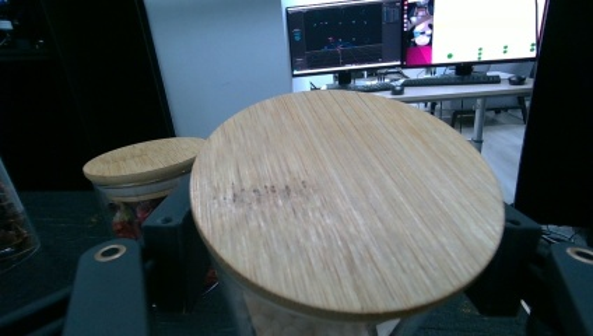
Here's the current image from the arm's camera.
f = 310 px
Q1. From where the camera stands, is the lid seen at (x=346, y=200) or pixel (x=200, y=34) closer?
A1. The lid seen at (x=346, y=200)

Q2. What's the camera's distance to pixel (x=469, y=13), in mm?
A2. 1446 millimeters

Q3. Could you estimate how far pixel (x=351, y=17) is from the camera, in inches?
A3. 61.8 inches

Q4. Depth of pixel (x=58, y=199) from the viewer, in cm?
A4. 32.0 centimeters

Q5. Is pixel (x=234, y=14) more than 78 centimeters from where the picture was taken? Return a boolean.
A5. True

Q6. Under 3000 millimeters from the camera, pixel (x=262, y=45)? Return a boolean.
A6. True

